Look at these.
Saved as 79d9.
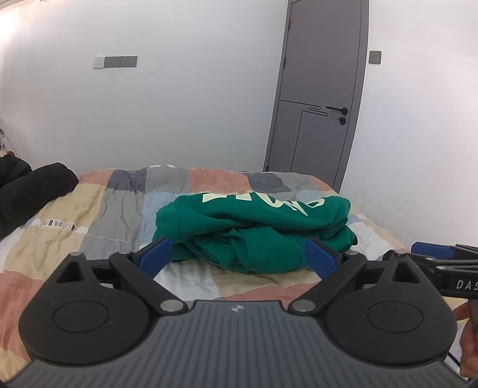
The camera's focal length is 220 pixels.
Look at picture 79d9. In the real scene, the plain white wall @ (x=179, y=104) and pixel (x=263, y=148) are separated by 1.00 m, point to point.
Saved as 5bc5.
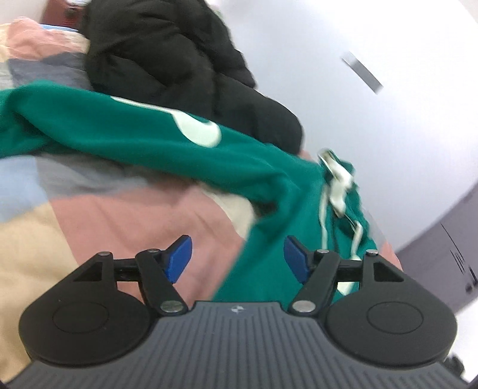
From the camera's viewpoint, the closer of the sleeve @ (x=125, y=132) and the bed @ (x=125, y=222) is the bed.
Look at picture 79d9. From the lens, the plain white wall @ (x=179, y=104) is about 1.78 m away.
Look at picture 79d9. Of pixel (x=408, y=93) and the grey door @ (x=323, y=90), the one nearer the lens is pixel (x=408, y=93).
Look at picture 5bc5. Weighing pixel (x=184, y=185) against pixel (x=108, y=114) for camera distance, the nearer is pixel (x=108, y=114).
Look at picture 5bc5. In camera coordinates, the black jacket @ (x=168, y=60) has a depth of 0.28 m.
